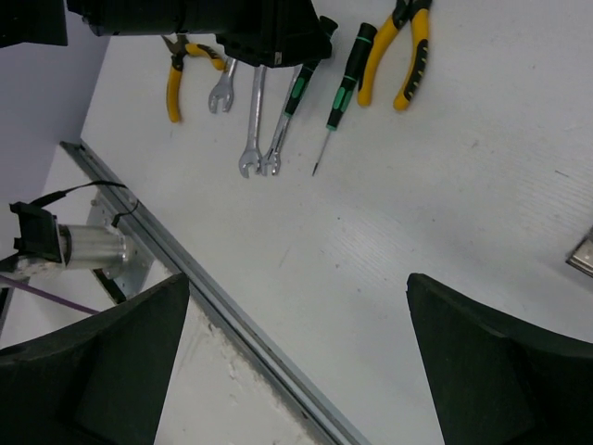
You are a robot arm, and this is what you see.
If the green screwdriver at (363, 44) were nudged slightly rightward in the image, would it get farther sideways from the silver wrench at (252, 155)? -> yes
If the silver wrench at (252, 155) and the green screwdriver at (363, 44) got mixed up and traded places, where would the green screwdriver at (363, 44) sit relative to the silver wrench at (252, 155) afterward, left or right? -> left
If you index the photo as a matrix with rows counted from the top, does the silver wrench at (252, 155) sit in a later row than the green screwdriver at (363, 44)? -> yes
